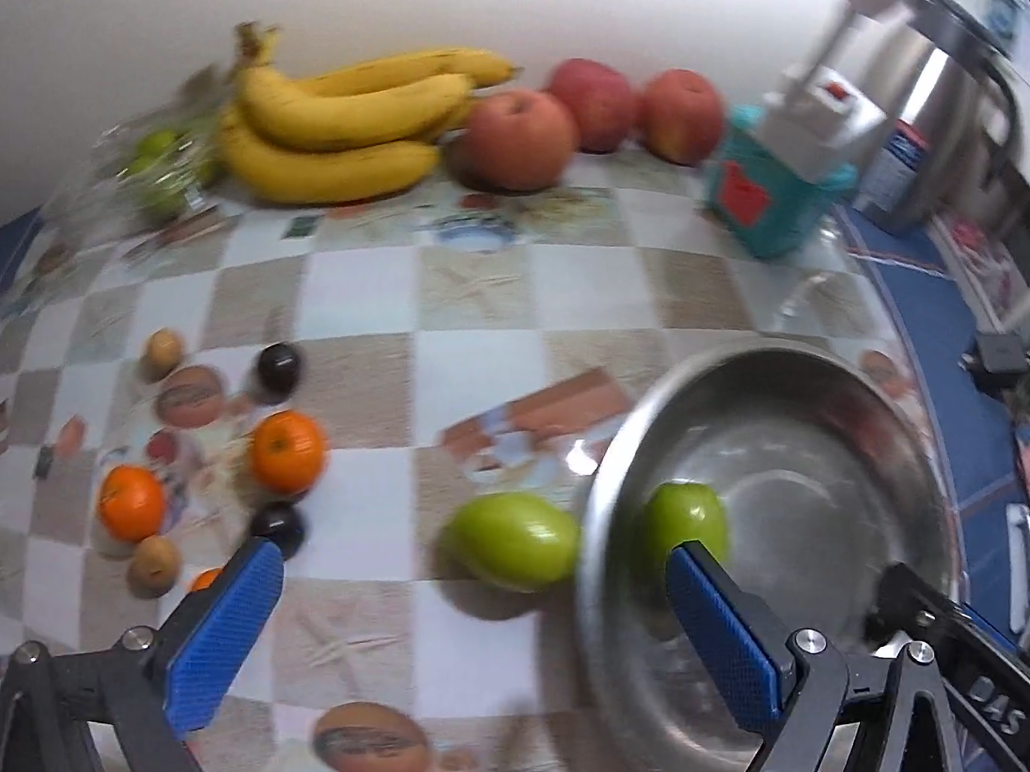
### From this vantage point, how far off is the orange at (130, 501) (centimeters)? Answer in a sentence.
From where the picture was taken, the orange at (130, 501) is about 17.2 cm away.

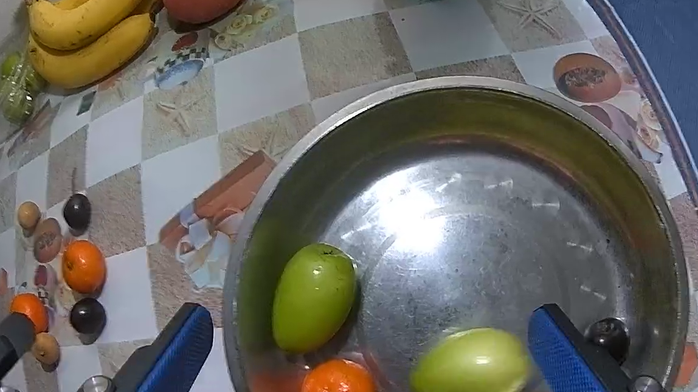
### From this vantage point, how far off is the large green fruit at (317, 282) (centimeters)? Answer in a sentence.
From where the picture was taken, the large green fruit at (317, 282) is about 16.5 cm away.

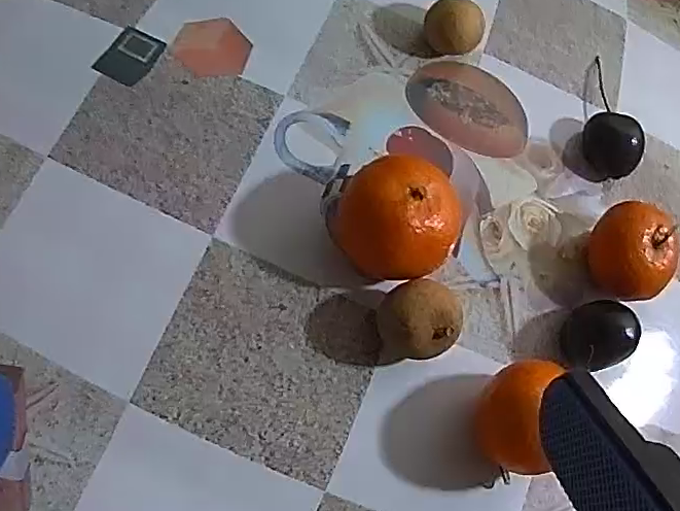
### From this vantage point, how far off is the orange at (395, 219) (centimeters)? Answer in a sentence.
From where the picture was taken, the orange at (395, 219) is about 18.6 cm away.

